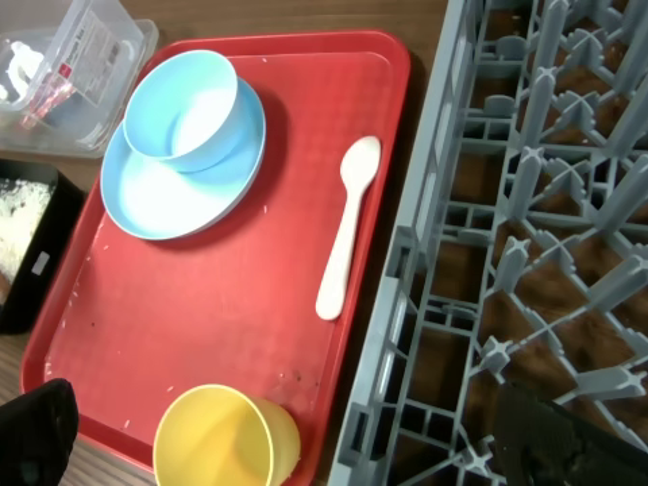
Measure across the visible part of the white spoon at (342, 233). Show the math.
Physical size ≈ 15.4 cm
Opposite edges: (321, 317), (367, 136)
Size in the image = √((367 − 321)² + (317 − 136)²) = 187 px
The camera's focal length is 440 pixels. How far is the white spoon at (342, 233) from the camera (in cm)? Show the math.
Distance from the camera = focal length × physical size ÷ size in the image = 440 × 15.4 ÷ 187 = 36.2 cm
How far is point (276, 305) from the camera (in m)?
0.351
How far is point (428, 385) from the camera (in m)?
0.290
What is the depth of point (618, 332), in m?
0.255
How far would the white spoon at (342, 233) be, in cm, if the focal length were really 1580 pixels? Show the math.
Distance from the camera = focal length × physical size ÷ size in the image = 1580 × 15.4 ÷ 187 = 130.1 cm
